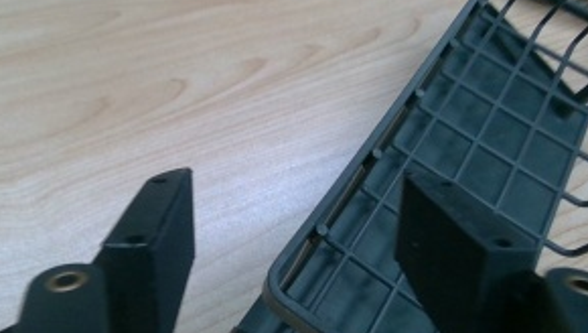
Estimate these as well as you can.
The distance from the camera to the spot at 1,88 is 21.6 cm.
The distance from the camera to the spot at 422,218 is 9.5 cm.
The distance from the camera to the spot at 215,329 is 18.1 cm.
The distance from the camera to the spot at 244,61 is 25.9 cm.
